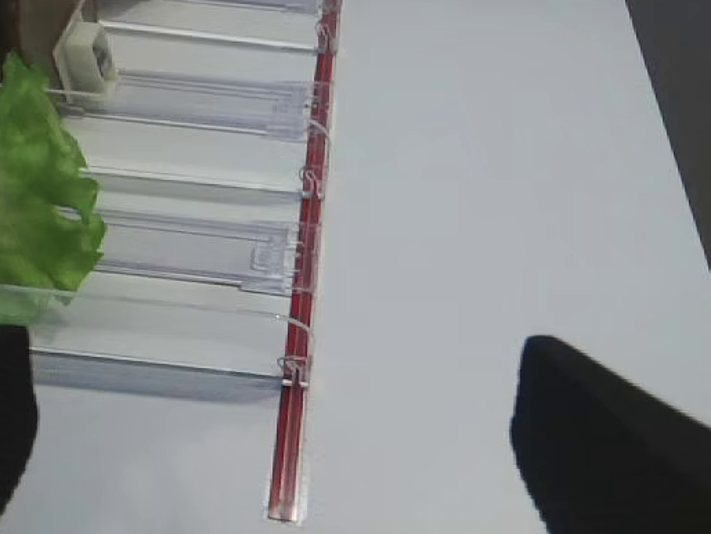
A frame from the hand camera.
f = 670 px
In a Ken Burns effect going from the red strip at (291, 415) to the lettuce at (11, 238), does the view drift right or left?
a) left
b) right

a)

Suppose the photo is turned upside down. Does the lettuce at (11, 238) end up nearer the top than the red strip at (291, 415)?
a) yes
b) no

b)

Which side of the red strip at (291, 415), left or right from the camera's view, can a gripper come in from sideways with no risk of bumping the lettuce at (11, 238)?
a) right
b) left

a)

